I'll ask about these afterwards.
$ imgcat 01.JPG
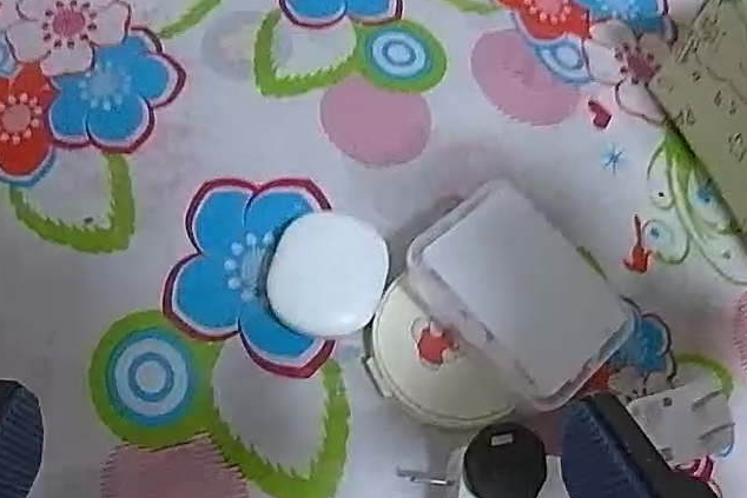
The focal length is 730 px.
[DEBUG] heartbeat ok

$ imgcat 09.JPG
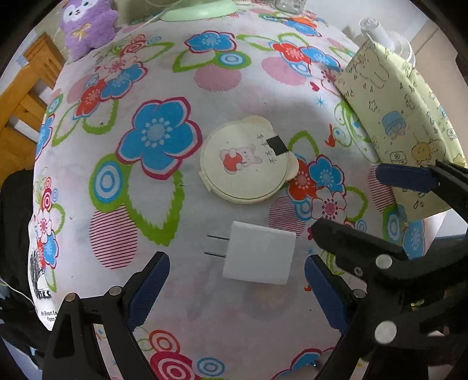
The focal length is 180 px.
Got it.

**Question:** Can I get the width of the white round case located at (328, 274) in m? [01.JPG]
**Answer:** 0.048 m

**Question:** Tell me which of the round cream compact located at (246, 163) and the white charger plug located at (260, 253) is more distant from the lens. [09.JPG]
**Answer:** The round cream compact

